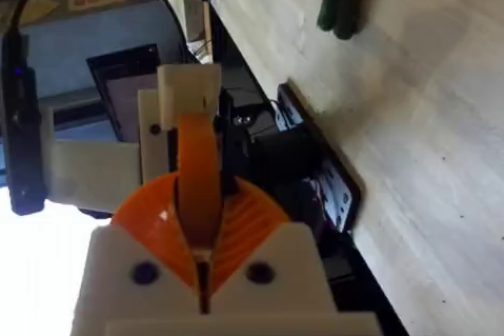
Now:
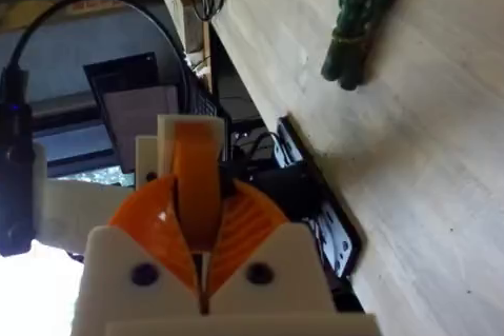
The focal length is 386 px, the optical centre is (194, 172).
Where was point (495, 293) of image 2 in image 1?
[485, 211]
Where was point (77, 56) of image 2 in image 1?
[80, 51]
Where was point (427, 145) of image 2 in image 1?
[419, 80]
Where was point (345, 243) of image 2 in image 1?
[345, 195]
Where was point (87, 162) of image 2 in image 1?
hidden
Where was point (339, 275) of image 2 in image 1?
[340, 230]
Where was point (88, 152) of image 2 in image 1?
hidden
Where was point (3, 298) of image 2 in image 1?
[12, 293]
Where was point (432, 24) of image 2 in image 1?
out of view
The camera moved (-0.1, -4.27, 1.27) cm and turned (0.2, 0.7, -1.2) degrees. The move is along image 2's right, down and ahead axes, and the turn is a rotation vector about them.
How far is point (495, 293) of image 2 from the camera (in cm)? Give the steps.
Match in image 1: (485, 211)
Lens distortion: small
With the camera's turn undone = (485, 211) rotated by (-0.2, -0.7, 1.2) degrees = (477, 218)
Shift in y = 218 - 293 = -75 px
Pixels from centre = 218 - 172 = 46 px
Depth = (focal length · move down - pixels from centre · move ahead) / shift = (386 · (-4.27) - 46 · 1.27) / (-75) = (-1648.22 - 58.42) / (-75) = -1706.64 / (-75) = 22.8 cm
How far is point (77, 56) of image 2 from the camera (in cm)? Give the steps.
Match in image 1: (80, 51)
Lens distortion: small
With the camera's turn undone = (80, 51) rotated by (-0.2, -0.7, 1.2) degrees = (78, 50)
Shift in y = 50 - 56 = -6 px, too small to triangulate
Depth by eye ≈ 321.5 cm
